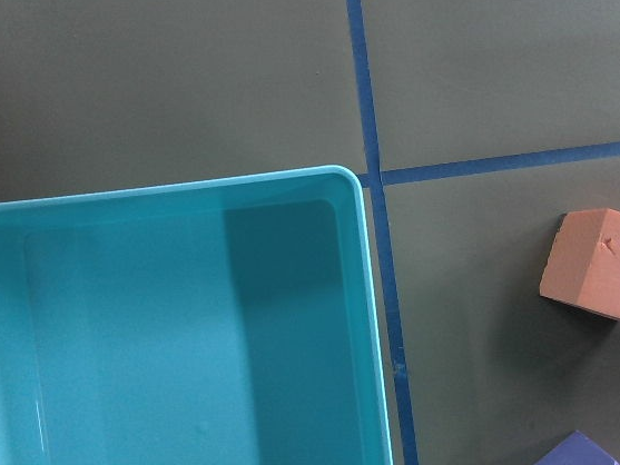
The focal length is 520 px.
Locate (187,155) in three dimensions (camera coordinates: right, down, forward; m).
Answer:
(-0.086, -0.054, 0.367)

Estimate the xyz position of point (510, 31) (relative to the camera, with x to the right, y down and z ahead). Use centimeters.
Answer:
(14.1, -14.2, 36.2)

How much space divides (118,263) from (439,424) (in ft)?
0.833

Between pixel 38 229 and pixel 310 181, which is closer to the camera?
pixel 310 181

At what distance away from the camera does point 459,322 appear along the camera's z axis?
1.199 ft

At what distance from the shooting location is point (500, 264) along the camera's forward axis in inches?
14.34

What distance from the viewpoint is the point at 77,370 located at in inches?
14.46

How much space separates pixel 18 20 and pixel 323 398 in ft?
1.119

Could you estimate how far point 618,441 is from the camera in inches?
14.35

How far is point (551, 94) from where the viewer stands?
1.189ft

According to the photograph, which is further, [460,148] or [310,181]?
[460,148]

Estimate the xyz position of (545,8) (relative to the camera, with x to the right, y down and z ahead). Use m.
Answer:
(0.167, -0.159, 0.362)

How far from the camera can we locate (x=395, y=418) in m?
0.367

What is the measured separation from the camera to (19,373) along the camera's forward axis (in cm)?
36.2

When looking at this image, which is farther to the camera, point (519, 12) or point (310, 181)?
point (519, 12)

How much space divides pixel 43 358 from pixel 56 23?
0.770ft

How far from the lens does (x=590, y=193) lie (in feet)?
1.190

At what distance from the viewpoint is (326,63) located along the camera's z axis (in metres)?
0.365

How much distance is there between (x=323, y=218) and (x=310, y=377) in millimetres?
113

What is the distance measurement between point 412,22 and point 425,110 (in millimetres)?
62

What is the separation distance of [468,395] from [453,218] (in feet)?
0.416
